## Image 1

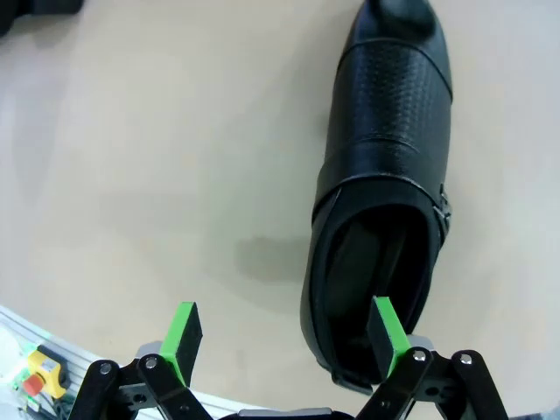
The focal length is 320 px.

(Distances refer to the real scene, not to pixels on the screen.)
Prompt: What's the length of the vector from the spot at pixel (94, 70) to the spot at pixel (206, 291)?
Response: Approx. 22.5 cm.

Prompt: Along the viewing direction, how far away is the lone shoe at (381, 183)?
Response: Approx. 13.9 cm.

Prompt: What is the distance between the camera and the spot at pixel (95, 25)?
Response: Approx. 22.2 cm.

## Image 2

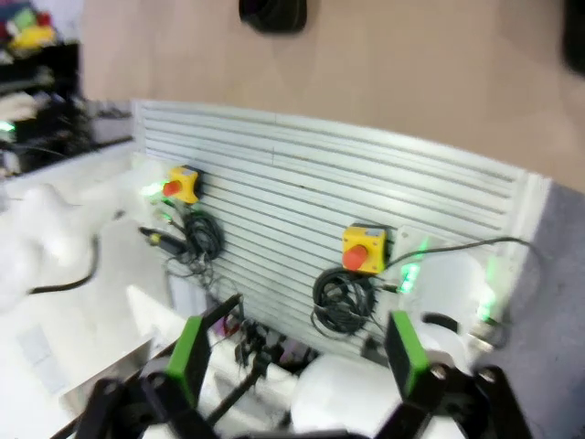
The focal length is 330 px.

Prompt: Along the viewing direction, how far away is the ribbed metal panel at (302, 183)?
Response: Approx. 68.6 cm.

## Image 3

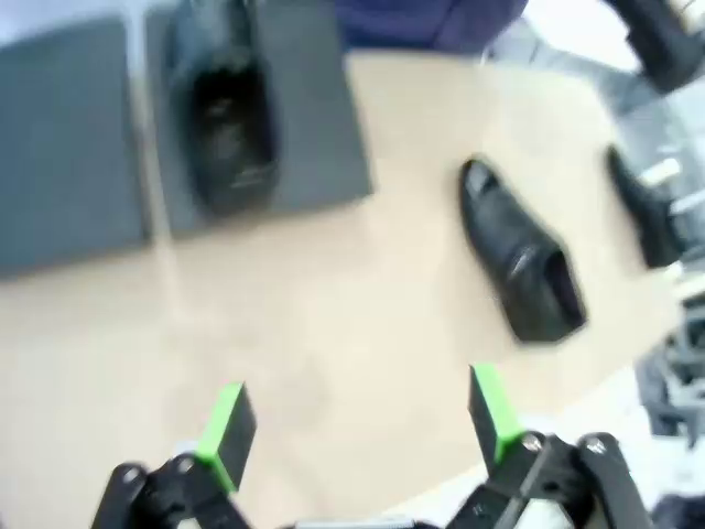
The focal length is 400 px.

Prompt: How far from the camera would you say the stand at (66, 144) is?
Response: Approx. 28.4 cm.

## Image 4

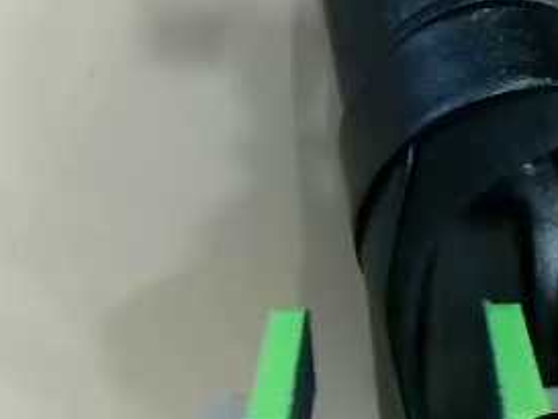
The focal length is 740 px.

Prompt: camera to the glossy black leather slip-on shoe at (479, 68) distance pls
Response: Approx. 13.1 cm.

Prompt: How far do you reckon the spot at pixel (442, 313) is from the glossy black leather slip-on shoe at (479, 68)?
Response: Approx. 4.9 cm.

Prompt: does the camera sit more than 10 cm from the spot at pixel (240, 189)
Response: Yes.

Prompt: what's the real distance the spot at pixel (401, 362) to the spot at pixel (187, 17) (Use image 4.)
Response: Approx. 12.6 cm.

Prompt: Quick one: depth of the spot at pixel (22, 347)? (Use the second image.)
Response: Approx. 130.8 cm.

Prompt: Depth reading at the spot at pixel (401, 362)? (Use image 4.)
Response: Approx. 13.7 cm.

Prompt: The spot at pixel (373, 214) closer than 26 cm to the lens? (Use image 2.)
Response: No.

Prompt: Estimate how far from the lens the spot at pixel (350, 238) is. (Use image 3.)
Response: Approx. 45.0 cm.

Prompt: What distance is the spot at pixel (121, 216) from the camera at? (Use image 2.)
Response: Approx. 81.2 cm.

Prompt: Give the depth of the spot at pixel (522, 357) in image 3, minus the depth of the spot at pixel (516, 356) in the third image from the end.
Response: -78.5 cm.

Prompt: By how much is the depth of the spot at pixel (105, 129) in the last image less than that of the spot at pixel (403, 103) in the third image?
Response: 30.6 cm.

